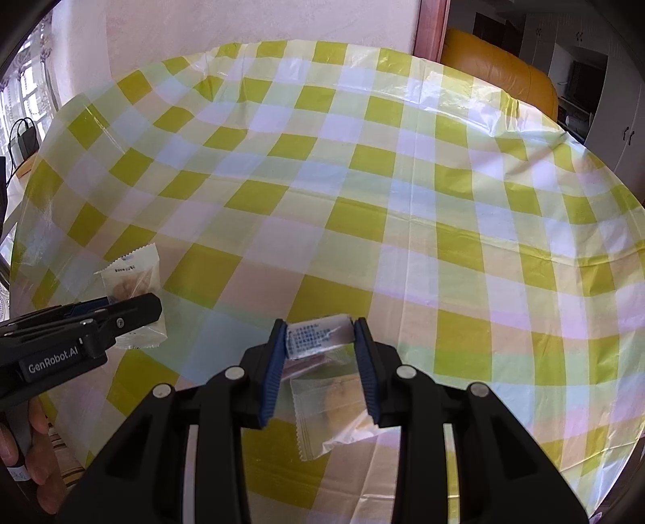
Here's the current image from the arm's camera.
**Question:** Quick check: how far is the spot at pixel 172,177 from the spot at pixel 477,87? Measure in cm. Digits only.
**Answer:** 51.3

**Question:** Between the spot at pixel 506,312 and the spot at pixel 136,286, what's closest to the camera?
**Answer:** spot at pixel 136,286

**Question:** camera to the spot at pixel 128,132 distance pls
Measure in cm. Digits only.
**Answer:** 26.0

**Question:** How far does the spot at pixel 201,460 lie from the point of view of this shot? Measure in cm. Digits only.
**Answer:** 4.0

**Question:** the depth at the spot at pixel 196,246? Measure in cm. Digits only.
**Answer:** 21.6

